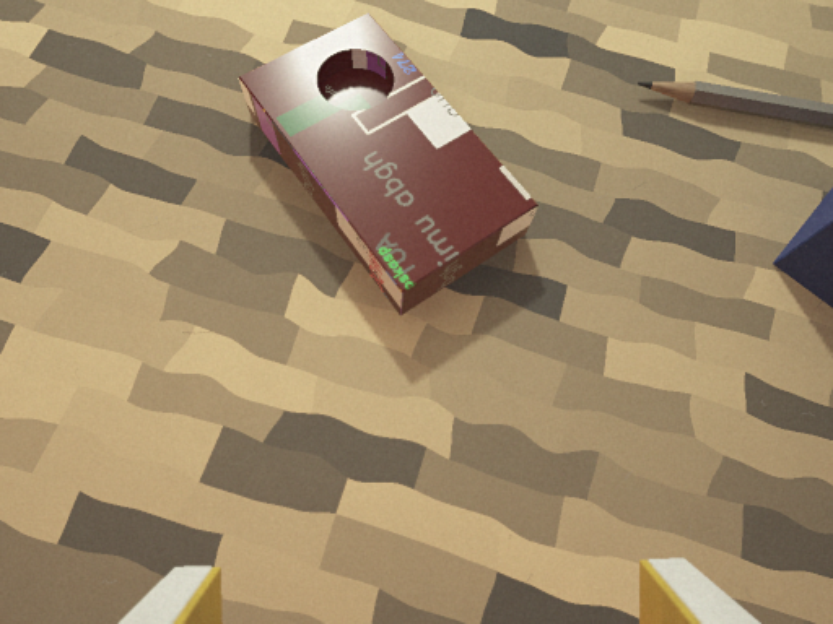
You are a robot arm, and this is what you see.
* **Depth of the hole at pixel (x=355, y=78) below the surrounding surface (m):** 0.008 m
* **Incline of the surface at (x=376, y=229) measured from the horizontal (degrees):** 0 deg
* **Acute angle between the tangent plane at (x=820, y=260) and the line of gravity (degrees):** 0 deg
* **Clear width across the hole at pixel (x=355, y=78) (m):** 0.024 m
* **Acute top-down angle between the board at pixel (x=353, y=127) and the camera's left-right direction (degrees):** 54 deg
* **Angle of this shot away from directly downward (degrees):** 21 deg
